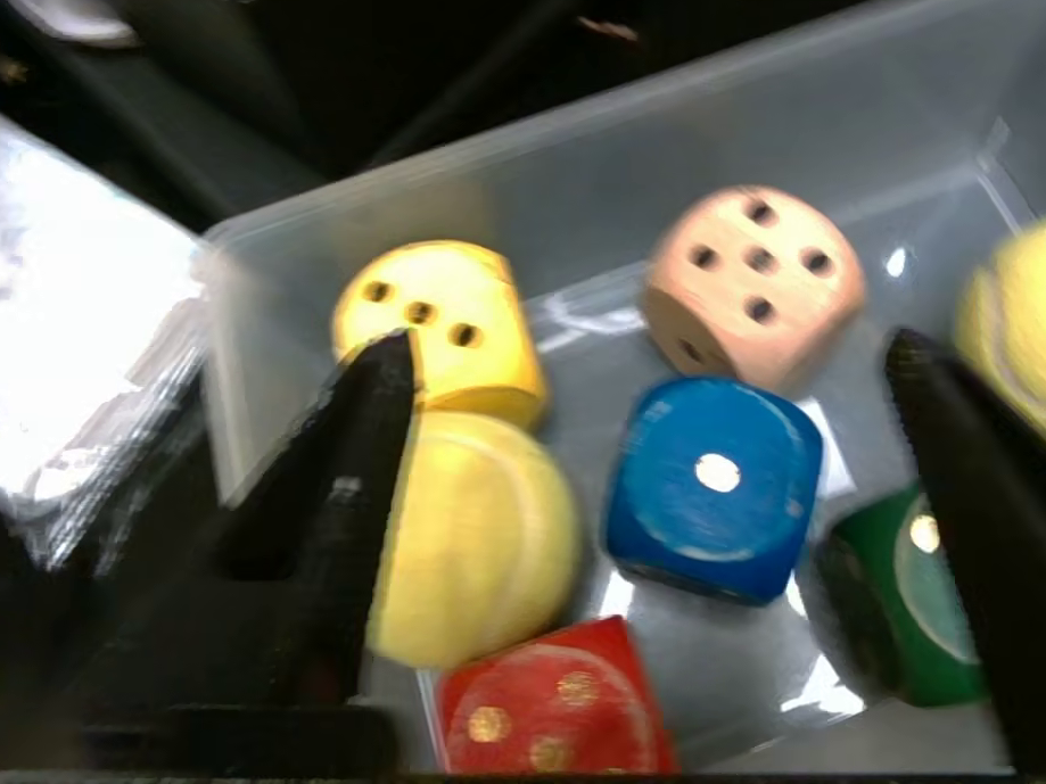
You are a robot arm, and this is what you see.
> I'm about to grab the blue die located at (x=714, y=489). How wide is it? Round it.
5 cm wide.
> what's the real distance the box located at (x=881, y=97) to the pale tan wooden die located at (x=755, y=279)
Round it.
Close to 8 cm.
